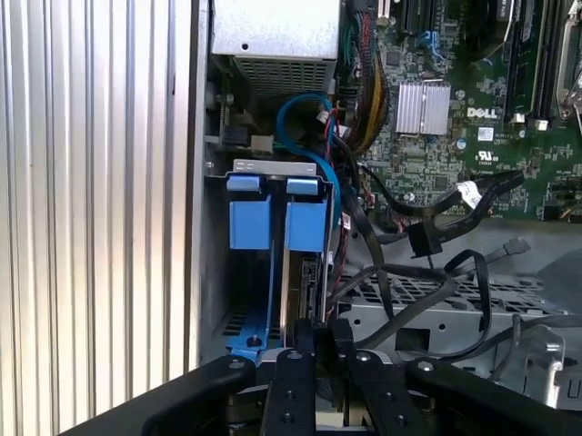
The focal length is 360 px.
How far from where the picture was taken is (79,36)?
343 mm

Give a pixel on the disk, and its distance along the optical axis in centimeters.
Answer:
(304, 283), 20.2 centimeters

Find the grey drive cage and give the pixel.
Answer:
[436,304]

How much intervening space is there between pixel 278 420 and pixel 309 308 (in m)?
0.125

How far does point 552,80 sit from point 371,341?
0.266m

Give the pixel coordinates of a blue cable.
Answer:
(304, 96)

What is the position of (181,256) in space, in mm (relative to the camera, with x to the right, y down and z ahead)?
(-111, 35, 362)

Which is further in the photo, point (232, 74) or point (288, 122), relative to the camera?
point (288, 122)

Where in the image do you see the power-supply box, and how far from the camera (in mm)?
(274,31), 174 mm

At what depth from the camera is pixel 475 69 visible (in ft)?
1.015

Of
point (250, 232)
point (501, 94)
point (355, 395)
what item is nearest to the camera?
point (355, 395)

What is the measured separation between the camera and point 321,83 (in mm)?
214

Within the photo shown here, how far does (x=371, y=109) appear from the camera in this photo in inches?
9.53

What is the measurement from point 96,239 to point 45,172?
84mm

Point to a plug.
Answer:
(425,240)

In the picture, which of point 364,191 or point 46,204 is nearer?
point 364,191

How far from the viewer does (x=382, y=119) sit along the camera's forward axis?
24.6 cm

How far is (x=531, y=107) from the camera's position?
0.923 ft

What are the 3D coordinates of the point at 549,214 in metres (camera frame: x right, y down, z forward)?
(0.232, -0.007, 0.319)

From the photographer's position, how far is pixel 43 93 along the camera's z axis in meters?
0.349

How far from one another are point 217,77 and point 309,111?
3.21 inches

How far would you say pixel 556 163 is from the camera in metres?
0.317
